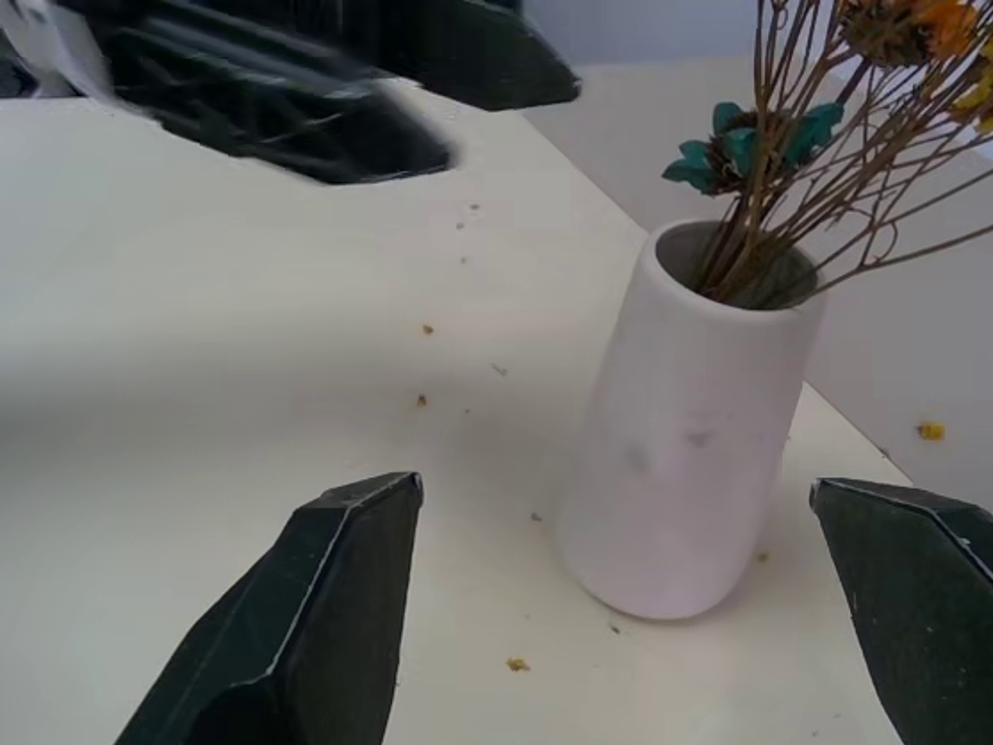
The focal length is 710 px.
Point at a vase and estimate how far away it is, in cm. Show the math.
Pixel: (660, 517)
Edge pixels: (594, 394), (782, 452)
Size in the image = sqrt((782 - 594)^2 + (452 - 394)^2) = 197 px
Physical size ≈ 6.6 cm
Depth = focal length * physical size / size in the image = 710 * 6.6 / 197 = 23.8 cm
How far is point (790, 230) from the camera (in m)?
0.210
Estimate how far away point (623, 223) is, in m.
0.497
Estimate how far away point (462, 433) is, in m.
0.331
